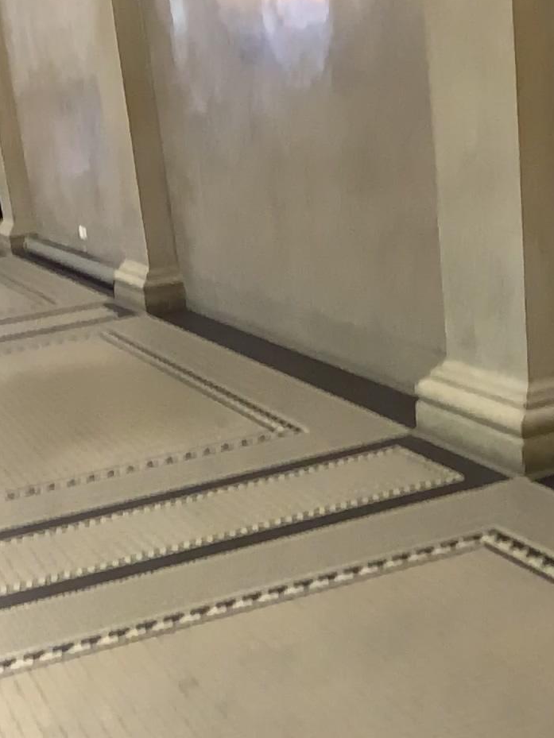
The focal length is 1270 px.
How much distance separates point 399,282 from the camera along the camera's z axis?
5.03 meters

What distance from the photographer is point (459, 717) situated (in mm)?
2780

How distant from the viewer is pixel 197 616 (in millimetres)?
3503

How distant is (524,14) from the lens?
4080mm

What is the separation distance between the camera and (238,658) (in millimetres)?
3204

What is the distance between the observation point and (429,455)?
475 cm

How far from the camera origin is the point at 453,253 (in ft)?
15.1

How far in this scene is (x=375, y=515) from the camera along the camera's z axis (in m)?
4.16
